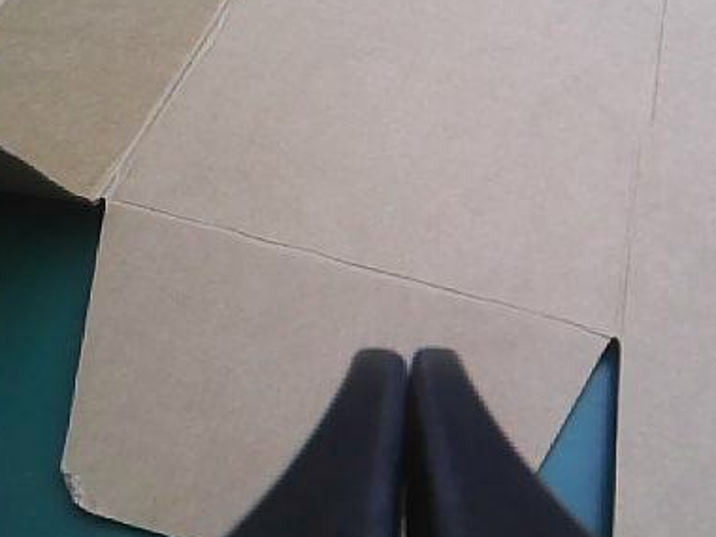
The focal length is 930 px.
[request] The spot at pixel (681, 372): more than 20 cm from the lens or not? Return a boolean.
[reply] true
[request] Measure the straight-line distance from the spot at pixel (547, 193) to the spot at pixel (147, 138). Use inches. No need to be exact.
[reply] 5 in
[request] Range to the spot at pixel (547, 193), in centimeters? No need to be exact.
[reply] 30 cm
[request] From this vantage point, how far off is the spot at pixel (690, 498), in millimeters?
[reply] 248 mm
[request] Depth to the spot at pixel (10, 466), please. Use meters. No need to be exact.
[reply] 0.25 m
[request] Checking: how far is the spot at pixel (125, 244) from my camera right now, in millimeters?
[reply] 281 mm
